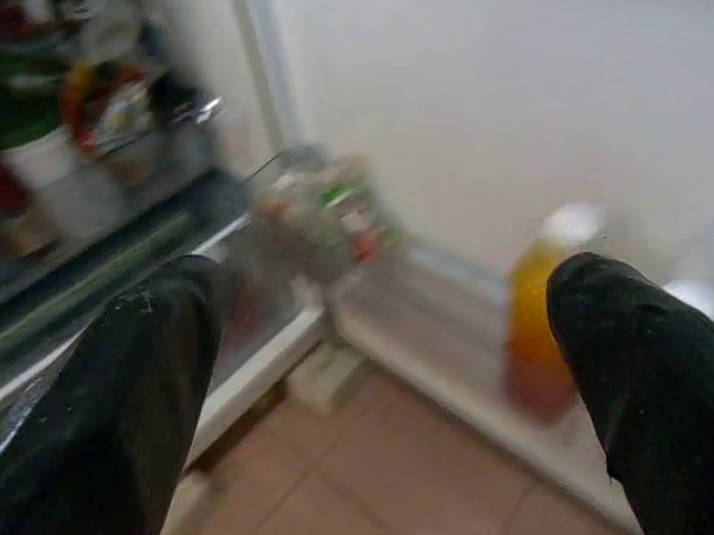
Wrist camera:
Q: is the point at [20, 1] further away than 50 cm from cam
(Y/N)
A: Y.
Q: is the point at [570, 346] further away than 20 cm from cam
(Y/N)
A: N.
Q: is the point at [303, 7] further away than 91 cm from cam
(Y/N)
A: N.
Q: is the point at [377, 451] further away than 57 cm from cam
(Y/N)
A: Y.
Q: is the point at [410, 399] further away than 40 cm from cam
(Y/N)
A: Y.
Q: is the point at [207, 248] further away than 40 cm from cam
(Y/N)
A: Y.
